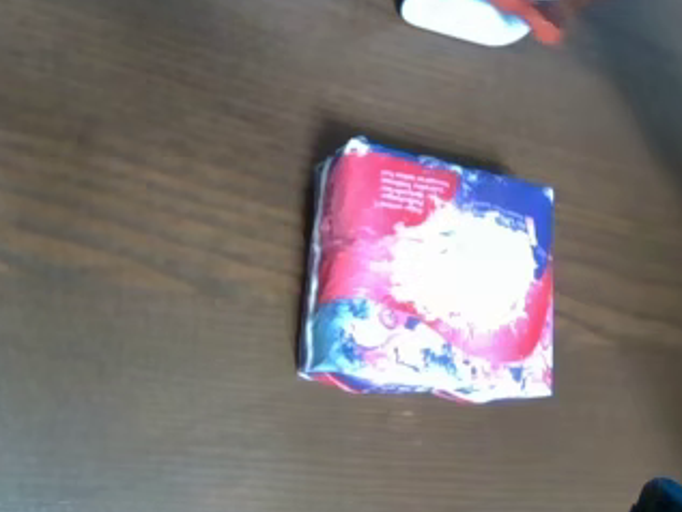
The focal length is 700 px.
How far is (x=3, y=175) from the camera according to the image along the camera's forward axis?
0.326 metres

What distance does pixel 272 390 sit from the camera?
36.7 centimetres

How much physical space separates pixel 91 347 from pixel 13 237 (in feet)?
0.210

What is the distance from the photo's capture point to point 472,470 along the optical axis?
0.412m

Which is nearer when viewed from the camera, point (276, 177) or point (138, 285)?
point (138, 285)

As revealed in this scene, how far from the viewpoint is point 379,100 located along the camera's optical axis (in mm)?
426

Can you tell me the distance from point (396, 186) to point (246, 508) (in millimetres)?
181

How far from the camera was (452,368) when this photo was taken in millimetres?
348

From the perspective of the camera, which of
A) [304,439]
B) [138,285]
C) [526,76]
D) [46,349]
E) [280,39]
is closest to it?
[46,349]

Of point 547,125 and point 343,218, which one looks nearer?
point 343,218

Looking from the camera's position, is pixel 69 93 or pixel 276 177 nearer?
pixel 69 93

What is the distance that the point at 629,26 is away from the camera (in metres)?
0.531

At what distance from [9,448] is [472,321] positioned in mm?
228

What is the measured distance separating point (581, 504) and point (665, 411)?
95 millimetres

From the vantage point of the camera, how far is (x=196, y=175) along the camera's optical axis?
368 mm

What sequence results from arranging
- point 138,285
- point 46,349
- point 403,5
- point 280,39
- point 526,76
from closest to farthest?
point 46,349
point 138,285
point 280,39
point 403,5
point 526,76

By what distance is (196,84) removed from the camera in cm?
37.7

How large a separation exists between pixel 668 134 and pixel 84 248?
1.386 ft

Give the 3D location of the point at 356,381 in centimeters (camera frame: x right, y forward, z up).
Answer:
(0.7, 34.8, -6.3)

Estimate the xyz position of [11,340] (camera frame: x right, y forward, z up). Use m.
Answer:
(-0.154, 0.315, -0.040)

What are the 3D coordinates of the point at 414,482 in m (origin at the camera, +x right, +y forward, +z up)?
(0.040, 0.395, -0.128)

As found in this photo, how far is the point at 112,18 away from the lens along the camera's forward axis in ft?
1.188

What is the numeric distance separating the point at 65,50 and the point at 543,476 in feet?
1.203
